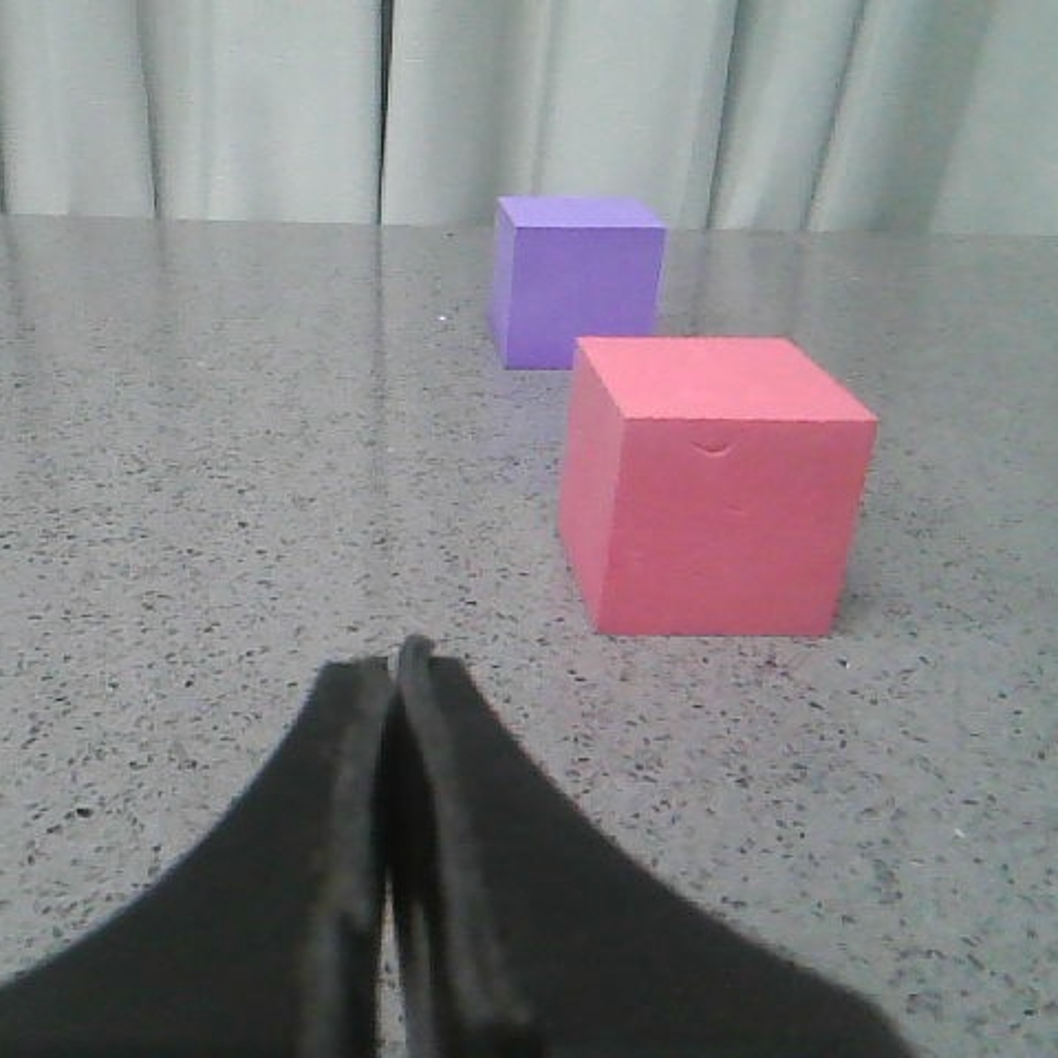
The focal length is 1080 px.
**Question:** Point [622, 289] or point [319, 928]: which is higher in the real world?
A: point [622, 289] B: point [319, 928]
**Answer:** B

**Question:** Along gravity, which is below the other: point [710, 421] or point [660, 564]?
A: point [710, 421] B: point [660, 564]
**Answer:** B

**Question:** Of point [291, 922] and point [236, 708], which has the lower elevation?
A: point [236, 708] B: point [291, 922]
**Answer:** A

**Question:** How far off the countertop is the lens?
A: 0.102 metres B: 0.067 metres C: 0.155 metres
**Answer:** C

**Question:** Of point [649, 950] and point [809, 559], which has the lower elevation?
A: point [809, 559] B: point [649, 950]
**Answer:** A

